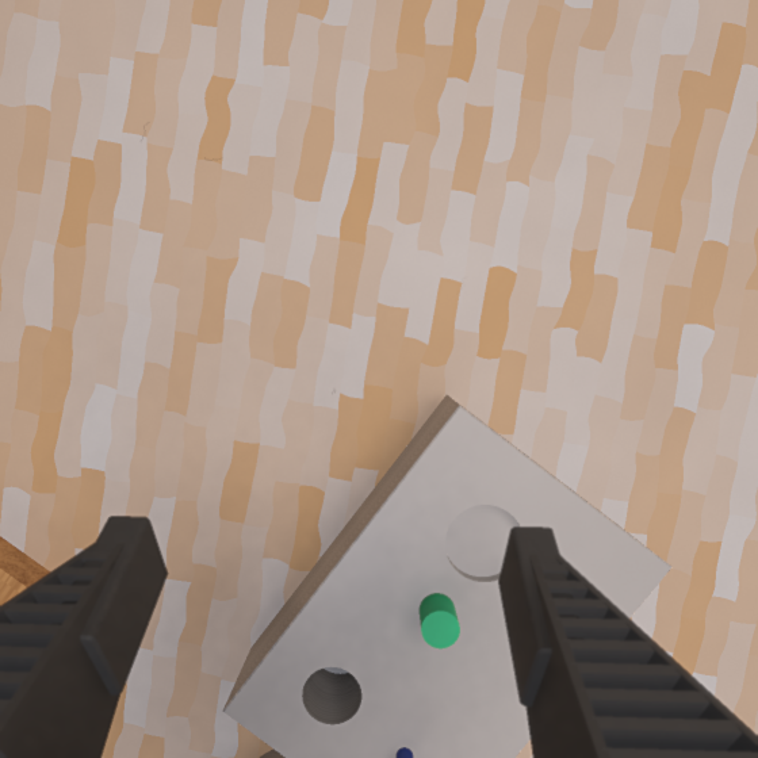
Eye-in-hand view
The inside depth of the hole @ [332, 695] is 28 mm.
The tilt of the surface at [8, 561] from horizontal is 90°.
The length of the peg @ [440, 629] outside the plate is 12 mm.
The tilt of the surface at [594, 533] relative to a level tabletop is 0°.
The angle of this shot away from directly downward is 4°.
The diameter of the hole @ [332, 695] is 19 mm.
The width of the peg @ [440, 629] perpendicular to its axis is 12 mm.
